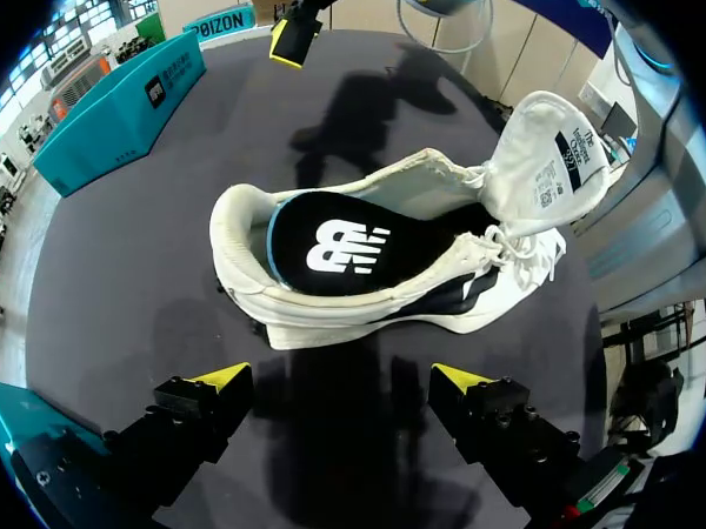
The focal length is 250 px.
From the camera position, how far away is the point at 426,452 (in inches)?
6.07

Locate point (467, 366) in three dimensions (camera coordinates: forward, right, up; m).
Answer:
(0.186, 0.100, -0.087)

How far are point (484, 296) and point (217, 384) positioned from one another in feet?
0.56

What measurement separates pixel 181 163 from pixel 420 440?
0.41m

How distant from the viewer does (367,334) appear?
0.630 feet

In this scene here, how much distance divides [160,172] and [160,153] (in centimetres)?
5.3

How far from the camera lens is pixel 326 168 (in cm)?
26.0

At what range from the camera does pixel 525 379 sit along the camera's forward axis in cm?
18.1

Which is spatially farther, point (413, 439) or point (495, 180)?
point (413, 439)

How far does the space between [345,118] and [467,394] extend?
0.35 metres

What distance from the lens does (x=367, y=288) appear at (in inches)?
5.42

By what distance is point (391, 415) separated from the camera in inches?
6.57

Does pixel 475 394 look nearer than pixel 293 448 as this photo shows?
Yes

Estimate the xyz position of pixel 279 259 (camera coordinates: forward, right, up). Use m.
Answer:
(0.117, -0.035, 0.003)

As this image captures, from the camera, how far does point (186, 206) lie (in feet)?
0.76

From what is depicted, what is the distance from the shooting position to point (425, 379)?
0.591 feet

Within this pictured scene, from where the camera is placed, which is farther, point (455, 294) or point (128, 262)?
point (128, 262)

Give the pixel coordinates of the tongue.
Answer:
(545, 149)

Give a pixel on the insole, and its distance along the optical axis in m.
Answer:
(334, 243), 0.135 m
